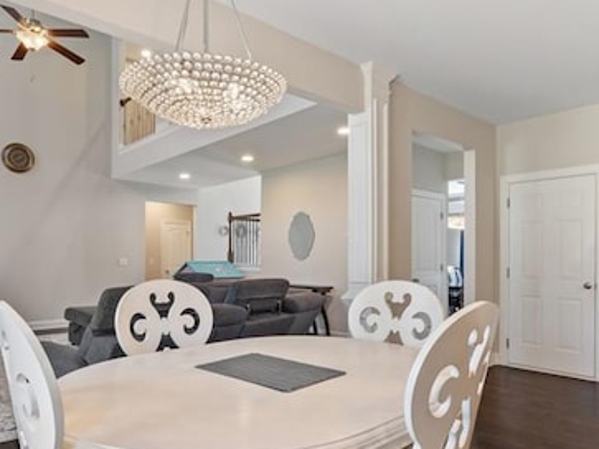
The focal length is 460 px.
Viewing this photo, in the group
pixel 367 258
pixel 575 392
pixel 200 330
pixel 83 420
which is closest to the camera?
pixel 83 420

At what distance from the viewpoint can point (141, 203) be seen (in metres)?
8.07

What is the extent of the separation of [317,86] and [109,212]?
553 cm

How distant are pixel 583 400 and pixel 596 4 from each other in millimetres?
2827

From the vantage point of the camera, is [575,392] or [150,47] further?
[575,392]

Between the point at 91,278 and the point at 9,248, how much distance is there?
1290 mm

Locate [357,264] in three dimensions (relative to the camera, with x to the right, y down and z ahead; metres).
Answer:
(0.41, 0.31, 3.43)

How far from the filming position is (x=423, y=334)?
2.26 meters

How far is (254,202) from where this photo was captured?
9.62 meters

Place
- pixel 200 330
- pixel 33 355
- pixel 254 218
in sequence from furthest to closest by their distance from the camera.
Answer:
pixel 254 218 > pixel 200 330 > pixel 33 355

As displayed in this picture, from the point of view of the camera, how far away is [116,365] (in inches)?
64.5

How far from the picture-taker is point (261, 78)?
211 centimetres

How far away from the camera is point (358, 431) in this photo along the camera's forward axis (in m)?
1.08

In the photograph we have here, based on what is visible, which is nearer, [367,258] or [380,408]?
[380,408]

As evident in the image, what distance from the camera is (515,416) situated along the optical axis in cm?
331

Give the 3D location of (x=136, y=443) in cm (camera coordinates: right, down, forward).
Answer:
(-36, 48, 96)

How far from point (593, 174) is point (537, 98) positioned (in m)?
0.90

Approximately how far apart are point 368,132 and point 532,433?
7.51 feet

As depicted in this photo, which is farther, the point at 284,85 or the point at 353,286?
the point at 353,286

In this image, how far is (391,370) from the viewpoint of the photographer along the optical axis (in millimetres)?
1666

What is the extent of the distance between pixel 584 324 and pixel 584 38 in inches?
101

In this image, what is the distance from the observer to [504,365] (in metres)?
4.91

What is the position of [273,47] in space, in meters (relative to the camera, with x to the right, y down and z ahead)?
(-0.18, -1.07, 2.96)
